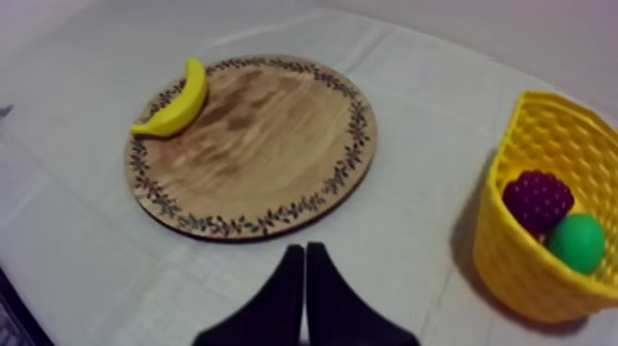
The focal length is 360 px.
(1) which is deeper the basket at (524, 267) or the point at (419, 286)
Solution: point at (419, 286)
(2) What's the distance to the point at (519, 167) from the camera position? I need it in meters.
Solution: 0.368
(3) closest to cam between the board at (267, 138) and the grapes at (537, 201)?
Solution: grapes
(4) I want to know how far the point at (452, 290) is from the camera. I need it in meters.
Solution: 0.302
